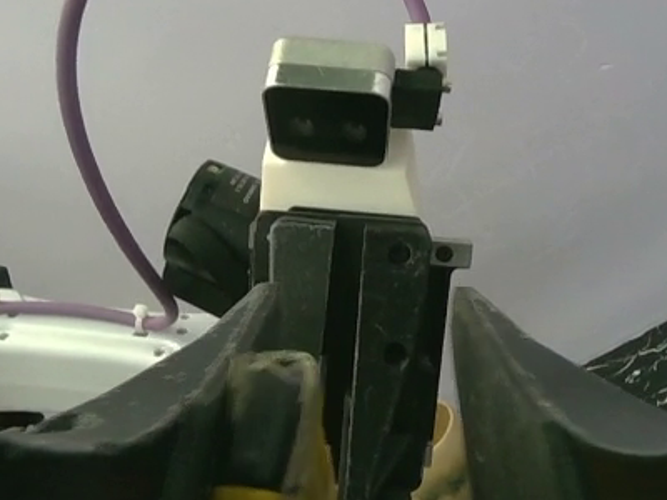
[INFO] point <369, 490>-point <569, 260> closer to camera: point <369, 490>
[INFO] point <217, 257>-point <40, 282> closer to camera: point <217, 257>
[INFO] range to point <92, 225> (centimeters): 73
